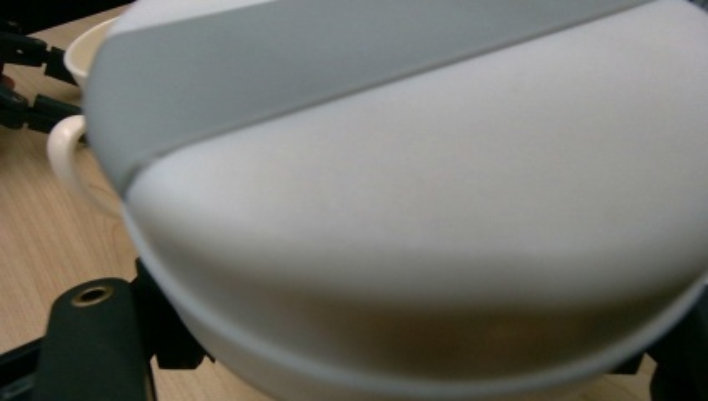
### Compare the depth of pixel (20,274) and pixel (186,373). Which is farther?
pixel (20,274)

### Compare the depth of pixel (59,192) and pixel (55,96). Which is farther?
pixel (55,96)

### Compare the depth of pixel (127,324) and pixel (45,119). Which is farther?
pixel (45,119)

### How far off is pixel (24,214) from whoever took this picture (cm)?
22

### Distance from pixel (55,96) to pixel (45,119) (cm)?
9

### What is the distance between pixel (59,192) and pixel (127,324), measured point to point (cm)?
22

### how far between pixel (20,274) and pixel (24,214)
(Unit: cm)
5

